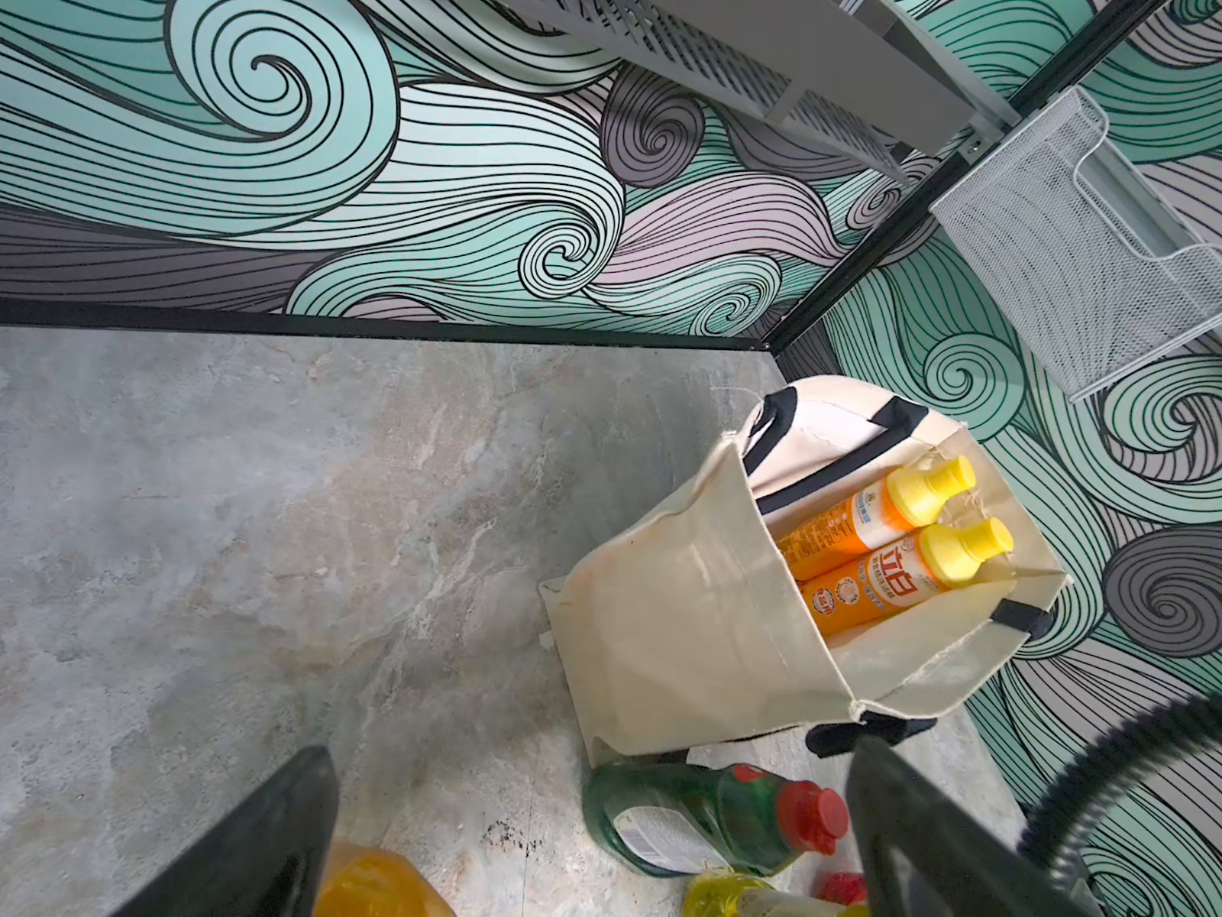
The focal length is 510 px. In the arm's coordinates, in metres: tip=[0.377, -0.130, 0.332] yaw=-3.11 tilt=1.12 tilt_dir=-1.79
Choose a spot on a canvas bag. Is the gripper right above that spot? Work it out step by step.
Canvas bag: at (694, 654)
Where the gripper would land: (368, 815)
Offset right in the image ≈ 0.151 m
Offset up in the image ≈ 0.075 m
Image right, in the arm's axes = (cos(yaw), sin(yaw)) = (cos(-3.11), sin(-3.11)) = (-1.000, -0.032)
Image up, in the arm's axes = (-sin(yaw), cos(yaw)) = (0.032, -1.000)
Move = offset right × image right + offset up × image up = 0.151 × (-1.000, -0.032) + 0.075 × (0.032, -1.000) = (-0.149, -0.080) m
New position = tip + move = (0.377, -0.130) + (-0.149, -0.080) = (0.228, -0.210) m
Length of the move = √((-0.149)² + (-0.080)²) = 0.169 m
Lined up (within 0.02 m)? 0.169 ≥ 0.02, so no
